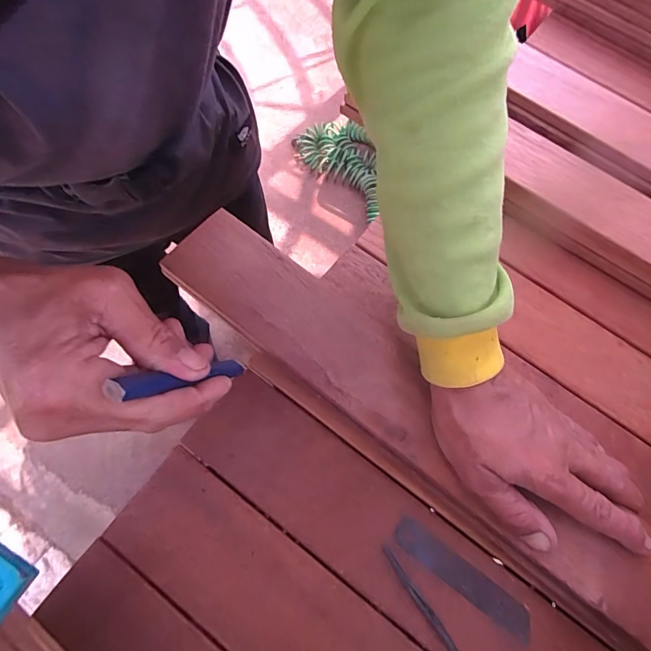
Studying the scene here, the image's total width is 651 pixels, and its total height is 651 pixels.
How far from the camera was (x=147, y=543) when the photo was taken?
26.8 centimetres

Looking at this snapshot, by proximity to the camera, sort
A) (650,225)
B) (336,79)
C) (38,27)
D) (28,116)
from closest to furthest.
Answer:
(38,27), (28,116), (650,225), (336,79)

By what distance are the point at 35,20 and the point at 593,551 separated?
0.417 metres

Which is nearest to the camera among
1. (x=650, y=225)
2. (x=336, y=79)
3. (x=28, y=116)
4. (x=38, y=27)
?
(x=38, y=27)

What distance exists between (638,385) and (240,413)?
0.304 metres

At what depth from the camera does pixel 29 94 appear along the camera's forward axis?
0.773 ft

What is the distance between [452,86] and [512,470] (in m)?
0.207

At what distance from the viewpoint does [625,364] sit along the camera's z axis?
1.068 ft

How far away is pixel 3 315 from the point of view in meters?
0.178

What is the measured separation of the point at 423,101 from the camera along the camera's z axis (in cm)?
19.1

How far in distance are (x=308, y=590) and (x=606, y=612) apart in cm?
17.5

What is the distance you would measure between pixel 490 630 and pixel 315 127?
146.1 centimetres

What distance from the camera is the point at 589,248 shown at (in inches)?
13.31

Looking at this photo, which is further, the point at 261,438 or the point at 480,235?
the point at 261,438

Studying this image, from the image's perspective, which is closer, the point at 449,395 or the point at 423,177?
the point at 423,177

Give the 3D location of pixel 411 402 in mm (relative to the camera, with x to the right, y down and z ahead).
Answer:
(59, 51, 282)

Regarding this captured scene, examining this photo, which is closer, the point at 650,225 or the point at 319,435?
the point at 319,435

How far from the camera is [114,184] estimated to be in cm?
34.5

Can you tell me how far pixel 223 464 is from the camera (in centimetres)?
28.5

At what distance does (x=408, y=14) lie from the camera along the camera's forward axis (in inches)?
7.11

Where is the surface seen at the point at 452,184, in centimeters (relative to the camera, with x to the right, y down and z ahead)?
(6.5, -7.2, 20.5)

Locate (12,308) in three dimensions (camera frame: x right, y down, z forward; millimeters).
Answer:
(-128, -8, 179)

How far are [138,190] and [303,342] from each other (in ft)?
0.666
